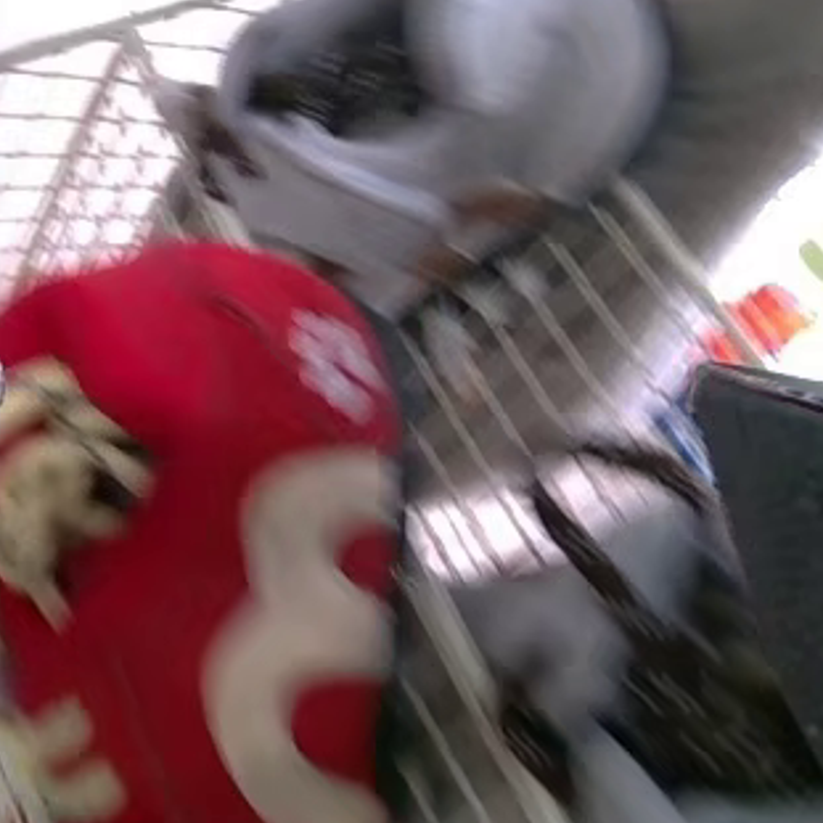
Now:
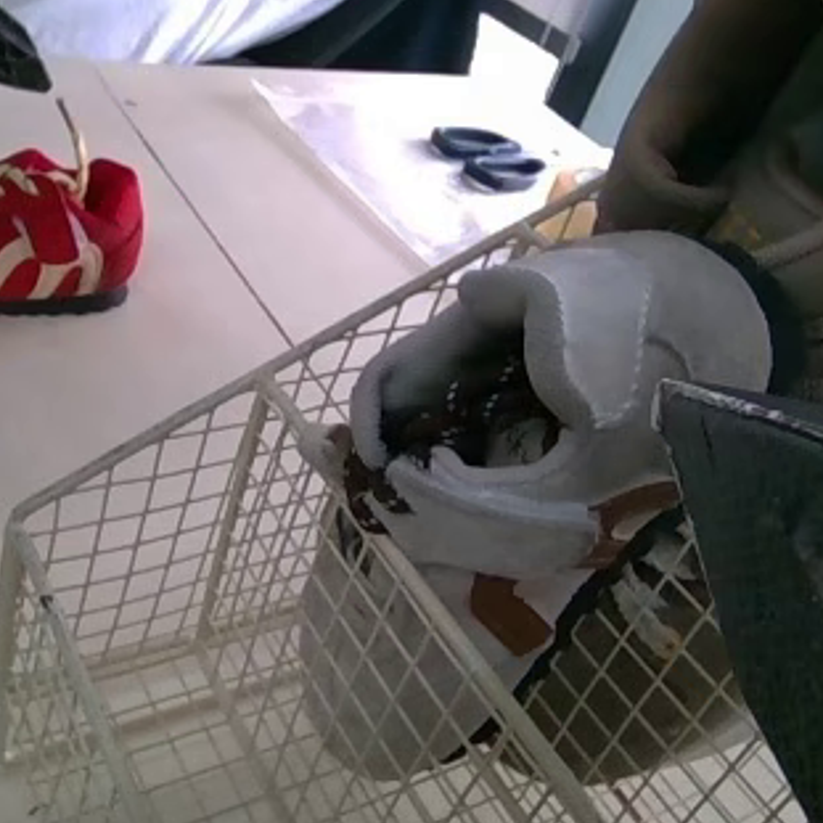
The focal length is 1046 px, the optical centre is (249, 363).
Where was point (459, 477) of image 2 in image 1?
[320, 146]
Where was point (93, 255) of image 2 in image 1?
out of view
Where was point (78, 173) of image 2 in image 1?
out of view
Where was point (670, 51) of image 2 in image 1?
out of view
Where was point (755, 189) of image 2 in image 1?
out of view
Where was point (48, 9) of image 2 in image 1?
out of view
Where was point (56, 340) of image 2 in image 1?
out of view
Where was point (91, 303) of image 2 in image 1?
out of view
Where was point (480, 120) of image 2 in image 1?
out of view
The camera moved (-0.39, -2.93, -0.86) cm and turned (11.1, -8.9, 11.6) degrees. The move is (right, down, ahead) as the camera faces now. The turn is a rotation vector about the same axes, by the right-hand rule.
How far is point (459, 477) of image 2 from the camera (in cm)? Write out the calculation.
In image 1: (320, 146)
Lens distortion: small
Without the rotation = (320, 146) rotated by (-11.1, 8.9, -11.6) degrees = (457, 322)
Parallax in y = 322 - 477 = -155 px
Pixels from centre = 322 - 363 = -41 px
Depth = (focal length · move down - pixels from centre · move ahead) / parallax = (1046 · (-2.93) - (-41) · (-0.86)) / (-155) = (-3064.78 - 35.26) / (-155) = -3100.04 / (-155) = 20.0 cm
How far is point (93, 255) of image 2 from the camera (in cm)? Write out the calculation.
In image 1: out of view, so can't triangulate
Depth by eye ≈ 48.3 cm
